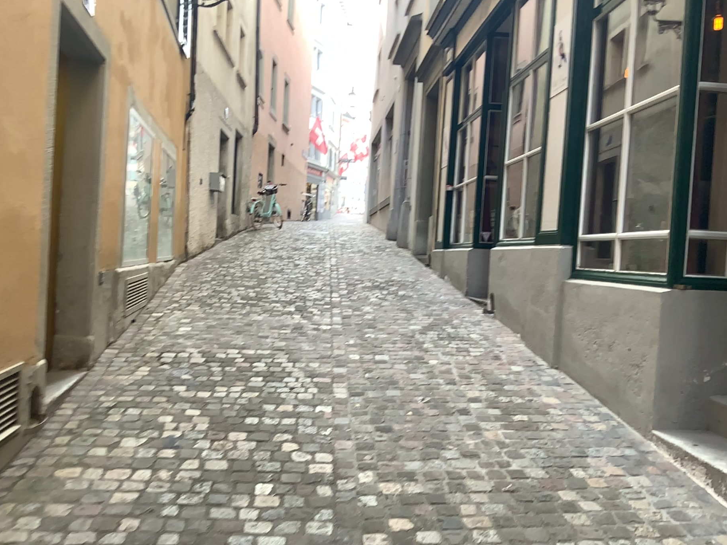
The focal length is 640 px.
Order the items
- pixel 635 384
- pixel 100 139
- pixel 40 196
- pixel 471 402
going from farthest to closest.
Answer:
1. pixel 100 139
2. pixel 471 402
3. pixel 635 384
4. pixel 40 196

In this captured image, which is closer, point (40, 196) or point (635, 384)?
point (40, 196)

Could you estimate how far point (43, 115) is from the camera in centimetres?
284

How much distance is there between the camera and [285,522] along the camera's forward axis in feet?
7.73

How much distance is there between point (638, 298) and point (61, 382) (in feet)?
10.9

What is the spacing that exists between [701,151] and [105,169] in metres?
3.50

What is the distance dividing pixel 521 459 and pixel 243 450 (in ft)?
4.24

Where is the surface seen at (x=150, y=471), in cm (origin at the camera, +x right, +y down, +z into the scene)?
(-90, 85, 270)

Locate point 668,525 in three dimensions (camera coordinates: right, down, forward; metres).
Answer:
(1.15, 0.96, 2.43)

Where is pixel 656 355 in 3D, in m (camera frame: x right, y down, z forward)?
(1.47, 0.41, 3.22)

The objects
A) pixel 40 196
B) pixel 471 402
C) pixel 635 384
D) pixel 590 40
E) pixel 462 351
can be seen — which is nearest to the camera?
pixel 40 196

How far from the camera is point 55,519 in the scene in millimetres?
2294

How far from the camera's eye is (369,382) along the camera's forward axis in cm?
402

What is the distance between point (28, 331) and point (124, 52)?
2547 mm

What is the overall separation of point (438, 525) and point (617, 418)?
62.1 inches

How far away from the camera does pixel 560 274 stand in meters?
4.43

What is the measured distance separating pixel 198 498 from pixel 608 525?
1.57 metres

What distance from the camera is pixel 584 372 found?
13.1 ft

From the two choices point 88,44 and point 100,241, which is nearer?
point 88,44

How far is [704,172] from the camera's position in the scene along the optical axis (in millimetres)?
3376

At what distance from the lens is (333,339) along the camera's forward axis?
16.3 ft

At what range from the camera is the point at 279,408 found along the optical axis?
3.52 metres
